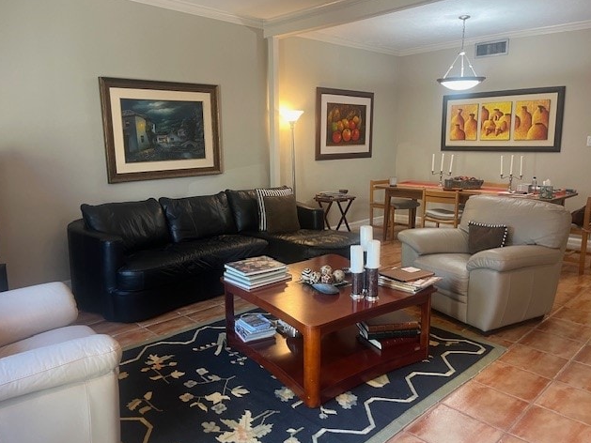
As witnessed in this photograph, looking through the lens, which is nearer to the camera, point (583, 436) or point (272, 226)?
point (583, 436)

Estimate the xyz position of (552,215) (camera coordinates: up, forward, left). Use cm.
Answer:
(4, 315, -183)

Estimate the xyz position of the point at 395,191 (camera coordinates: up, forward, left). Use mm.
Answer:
(381, 5724, -1283)

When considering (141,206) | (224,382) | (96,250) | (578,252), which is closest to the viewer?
(224,382)

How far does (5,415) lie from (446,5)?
4643mm

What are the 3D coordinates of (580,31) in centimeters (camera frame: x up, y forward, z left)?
(215, 503, -322)

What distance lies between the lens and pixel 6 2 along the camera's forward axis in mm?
3269

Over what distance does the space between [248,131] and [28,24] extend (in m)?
2.25

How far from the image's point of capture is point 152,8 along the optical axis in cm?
403

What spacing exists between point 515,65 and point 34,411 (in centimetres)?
603

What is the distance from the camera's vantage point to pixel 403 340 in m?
2.65

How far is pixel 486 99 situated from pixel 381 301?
178 inches

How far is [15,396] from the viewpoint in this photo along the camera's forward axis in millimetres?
1464

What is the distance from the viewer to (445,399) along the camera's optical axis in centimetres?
230

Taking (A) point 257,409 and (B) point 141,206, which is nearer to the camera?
(A) point 257,409

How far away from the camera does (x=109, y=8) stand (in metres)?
3.78

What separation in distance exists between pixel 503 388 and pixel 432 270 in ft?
3.29

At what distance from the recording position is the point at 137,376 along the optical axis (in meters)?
2.52

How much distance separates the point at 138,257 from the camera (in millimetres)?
3423

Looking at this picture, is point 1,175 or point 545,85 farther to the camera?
point 545,85

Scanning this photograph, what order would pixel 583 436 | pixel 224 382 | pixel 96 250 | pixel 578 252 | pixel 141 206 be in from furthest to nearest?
pixel 578 252 > pixel 141 206 > pixel 96 250 > pixel 224 382 > pixel 583 436

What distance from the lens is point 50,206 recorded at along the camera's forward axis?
12.0 feet

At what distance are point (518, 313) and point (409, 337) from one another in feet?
2.96
